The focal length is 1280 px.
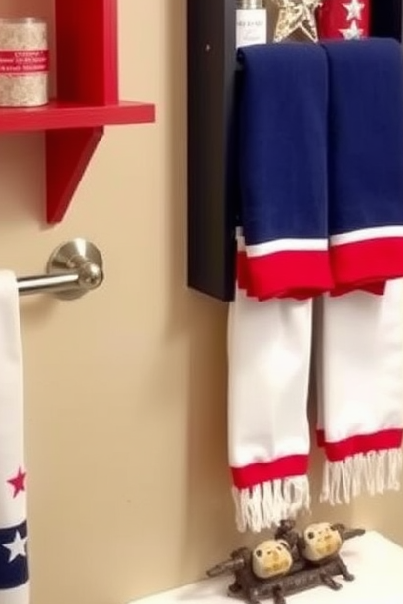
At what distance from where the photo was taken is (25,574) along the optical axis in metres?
1.43

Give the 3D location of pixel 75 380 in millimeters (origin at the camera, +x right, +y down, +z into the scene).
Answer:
(-146, 89, 1513)

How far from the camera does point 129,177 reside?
1.49m

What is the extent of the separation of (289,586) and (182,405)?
0.26 metres

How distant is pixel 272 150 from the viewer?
144cm

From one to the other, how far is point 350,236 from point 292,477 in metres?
0.31

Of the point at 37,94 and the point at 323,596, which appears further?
the point at 323,596

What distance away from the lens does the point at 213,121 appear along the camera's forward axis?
4.81 feet

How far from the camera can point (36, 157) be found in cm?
142

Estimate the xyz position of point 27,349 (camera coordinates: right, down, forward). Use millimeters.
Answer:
(-197, 53, 1474)

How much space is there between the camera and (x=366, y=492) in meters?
1.70

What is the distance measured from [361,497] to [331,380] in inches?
10.4

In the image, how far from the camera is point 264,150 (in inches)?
56.6

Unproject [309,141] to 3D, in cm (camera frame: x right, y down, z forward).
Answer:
(12, -18, 147)

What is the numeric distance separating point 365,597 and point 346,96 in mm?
620

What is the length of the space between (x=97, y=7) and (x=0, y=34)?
0.10m

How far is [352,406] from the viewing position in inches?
64.2

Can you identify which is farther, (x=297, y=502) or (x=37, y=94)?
(x=297, y=502)

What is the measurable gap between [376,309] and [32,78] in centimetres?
56

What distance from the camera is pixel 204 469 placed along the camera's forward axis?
64.6 inches
